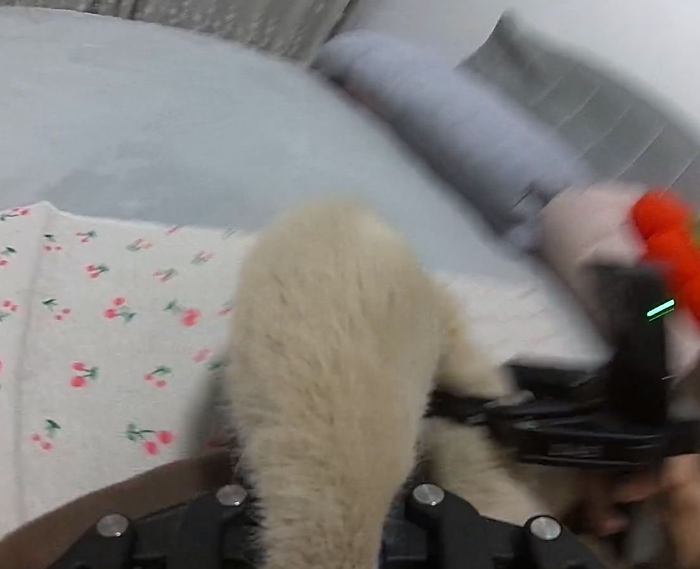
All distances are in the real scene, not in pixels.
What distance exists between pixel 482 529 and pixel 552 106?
1482mm

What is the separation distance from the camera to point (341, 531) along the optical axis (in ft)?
0.229

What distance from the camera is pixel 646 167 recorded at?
94.7 cm

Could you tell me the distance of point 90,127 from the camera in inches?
10.68

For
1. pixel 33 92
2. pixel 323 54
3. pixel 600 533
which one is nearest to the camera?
pixel 600 533

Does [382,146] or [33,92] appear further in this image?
[382,146]

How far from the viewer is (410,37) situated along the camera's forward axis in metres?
1.764

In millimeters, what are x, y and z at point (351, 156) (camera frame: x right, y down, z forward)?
(4, -189, 557)

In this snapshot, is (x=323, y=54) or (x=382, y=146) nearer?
(x=382, y=146)

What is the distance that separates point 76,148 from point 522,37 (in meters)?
1.633

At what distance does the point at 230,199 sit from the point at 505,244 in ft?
1.622

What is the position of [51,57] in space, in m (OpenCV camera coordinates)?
(-0.393, -0.329, 0.347)

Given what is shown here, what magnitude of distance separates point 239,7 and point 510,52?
133.4 cm

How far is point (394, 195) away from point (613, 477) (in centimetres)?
45.3

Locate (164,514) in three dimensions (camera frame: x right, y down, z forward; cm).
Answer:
(-4.3, 5.2, 7.1)

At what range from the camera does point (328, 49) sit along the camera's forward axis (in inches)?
38.69

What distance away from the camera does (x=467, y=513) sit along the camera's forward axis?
7.6cm

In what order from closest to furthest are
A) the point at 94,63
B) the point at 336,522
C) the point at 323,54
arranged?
1. the point at 336,522
2. the point at 94,63
3. the point at 323,54

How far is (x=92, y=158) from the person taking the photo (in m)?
0.243

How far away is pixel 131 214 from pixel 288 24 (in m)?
2.121

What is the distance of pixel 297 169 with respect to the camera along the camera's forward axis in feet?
1.362

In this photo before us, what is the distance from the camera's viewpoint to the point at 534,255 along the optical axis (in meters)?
0.674

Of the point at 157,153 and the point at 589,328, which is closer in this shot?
the point at 157,153
